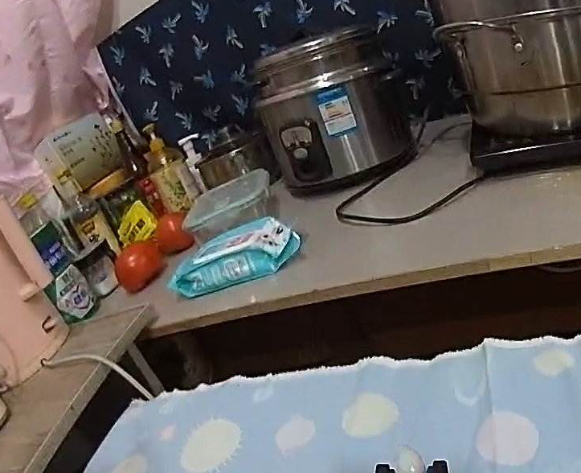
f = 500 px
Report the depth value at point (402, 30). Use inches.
37.7 inches

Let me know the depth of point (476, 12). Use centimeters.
58.6 centimeters

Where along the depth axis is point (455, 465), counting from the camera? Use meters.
0.290 meters

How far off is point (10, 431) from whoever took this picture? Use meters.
0.537 meters

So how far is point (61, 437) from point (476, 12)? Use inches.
28.2 inches

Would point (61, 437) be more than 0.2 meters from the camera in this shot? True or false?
true

